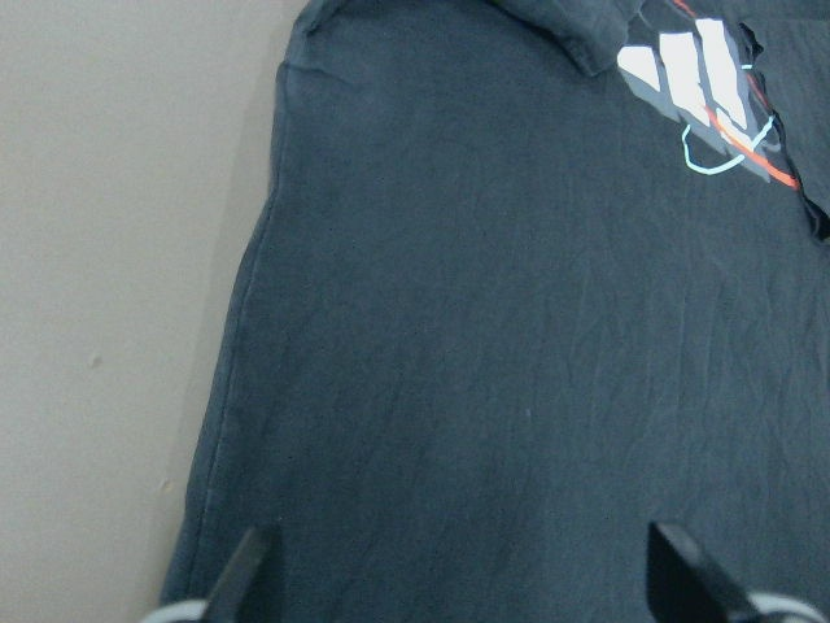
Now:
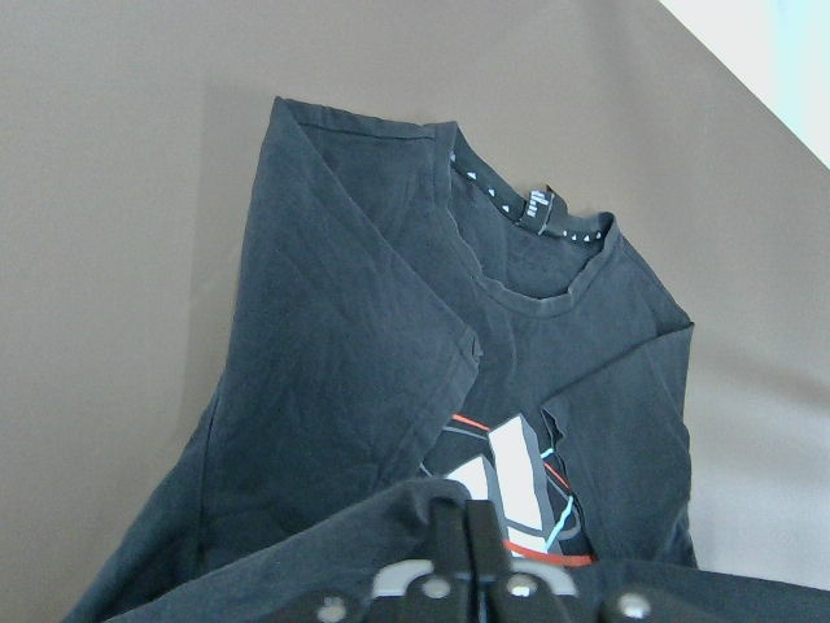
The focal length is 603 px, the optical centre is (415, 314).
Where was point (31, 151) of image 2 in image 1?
out of view
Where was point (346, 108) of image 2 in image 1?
out of view
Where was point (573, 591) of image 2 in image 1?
on the gripper
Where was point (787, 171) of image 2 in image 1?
out of view
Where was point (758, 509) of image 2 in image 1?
out of view
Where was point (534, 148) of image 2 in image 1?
out of view
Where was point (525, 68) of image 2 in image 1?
out of view
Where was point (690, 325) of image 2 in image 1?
out of view
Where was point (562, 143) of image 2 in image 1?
out of view
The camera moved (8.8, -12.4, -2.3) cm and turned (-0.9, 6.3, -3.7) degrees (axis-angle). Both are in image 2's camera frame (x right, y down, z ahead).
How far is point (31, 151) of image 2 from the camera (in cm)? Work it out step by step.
In image 1: out of view, so can't triangulate
Estimated depth ≈ 28.8 cm
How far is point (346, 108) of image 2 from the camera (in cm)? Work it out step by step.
In image 1: out of view, so can't triangulate
Estimated depth ≈ 39.4 cm
